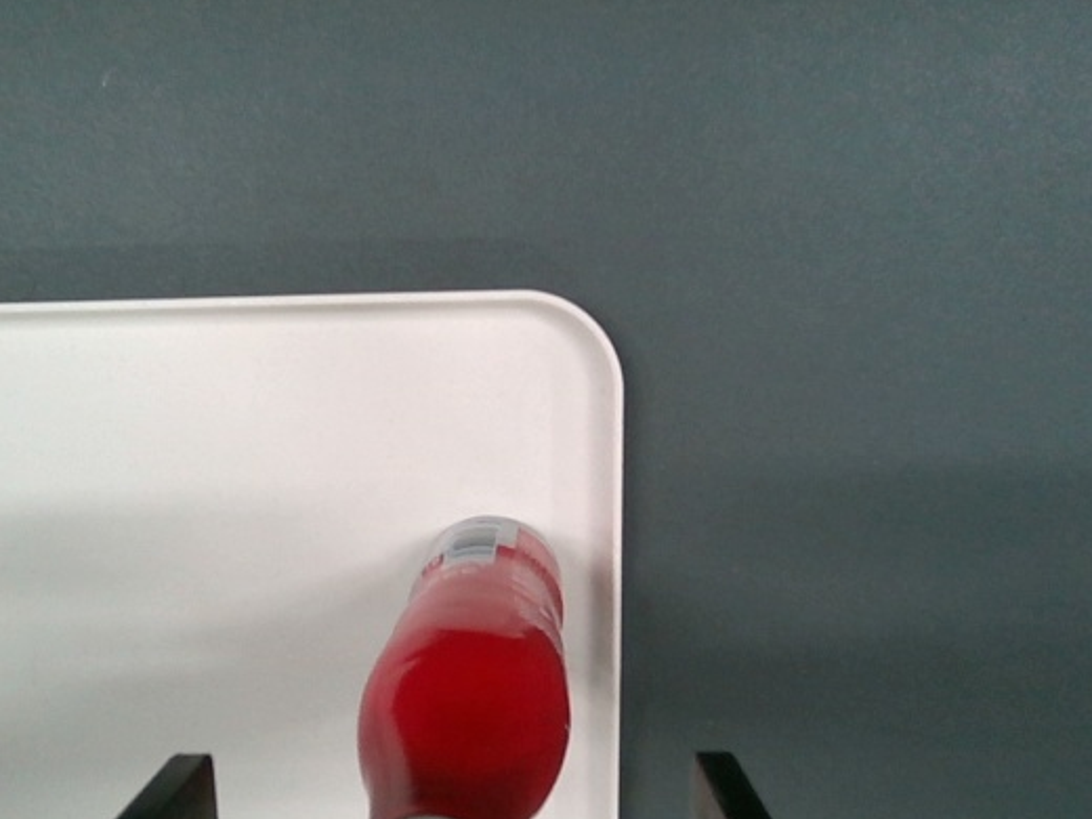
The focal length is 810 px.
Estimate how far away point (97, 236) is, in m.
0.294
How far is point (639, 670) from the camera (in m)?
0.319
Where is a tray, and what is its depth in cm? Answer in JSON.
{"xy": [124, 532], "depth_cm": 31.4}
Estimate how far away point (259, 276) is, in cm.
29.5
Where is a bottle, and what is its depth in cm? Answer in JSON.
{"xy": [467, 710], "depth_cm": 17.7}
